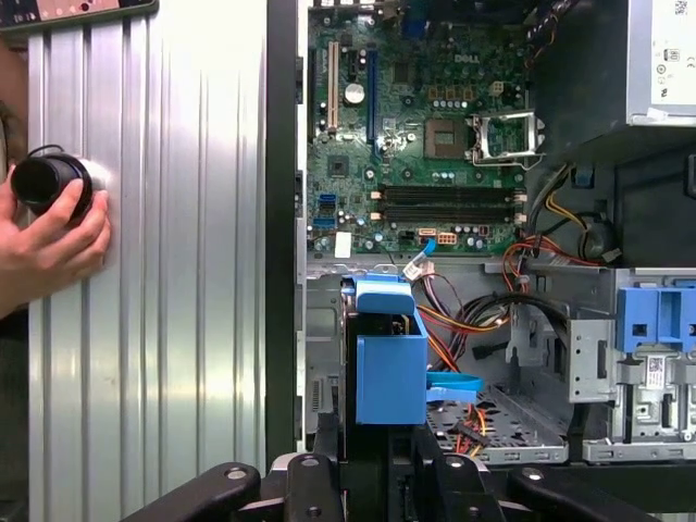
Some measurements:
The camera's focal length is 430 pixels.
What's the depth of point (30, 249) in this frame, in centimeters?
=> Point (30, 249) sits about 38.2 centimeters away.
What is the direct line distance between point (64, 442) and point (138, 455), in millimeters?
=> It comes to 76 millimeters.
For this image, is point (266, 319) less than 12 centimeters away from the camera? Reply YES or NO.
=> NO
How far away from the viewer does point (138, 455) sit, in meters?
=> 0.451 meters from the camera.
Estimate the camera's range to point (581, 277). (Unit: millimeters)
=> Maybe 349 millimeters.
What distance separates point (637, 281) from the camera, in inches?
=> I'd say 12.1 inches.
